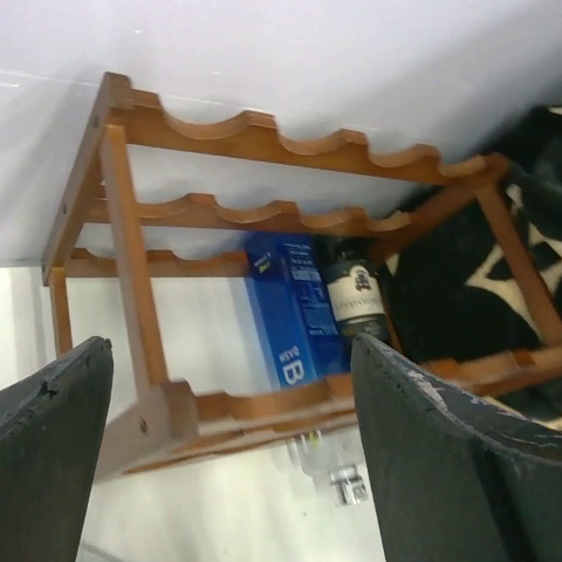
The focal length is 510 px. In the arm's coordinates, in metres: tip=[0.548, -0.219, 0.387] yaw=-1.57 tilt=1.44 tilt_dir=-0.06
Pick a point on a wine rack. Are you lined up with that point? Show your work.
Wine rack: at (182, 426)
Going straight down, the gripper lands at: (39, 505)
Error right in the image: about 0.026 m
Error up in the image: about 0.005 m
Image right, in the arm's axes = (cos(yaw), sin(yaw)) = (cos(-1.57), sin(-1.57)) = (0.001, -1.000)
Image up, in the arm's axes = (-sin(yaw), cos(yaw)) = (1.000, 0.001)
Move = error right * image right + error up * image up = 0.026 * (0.001, -1.000) + 0.005 * (1.000, 0.001) = (0.005, -0.026) m
Goal = tip + move = (0.548, -0.219) + (0.005, -0.026) = (0.553, -0.245) m
Distance to move = sqrt(0.005^2 + (-0.026)^2) = 0.026 m
Lined up (within 0.02 m)? 0.026 >= 0.02, so no
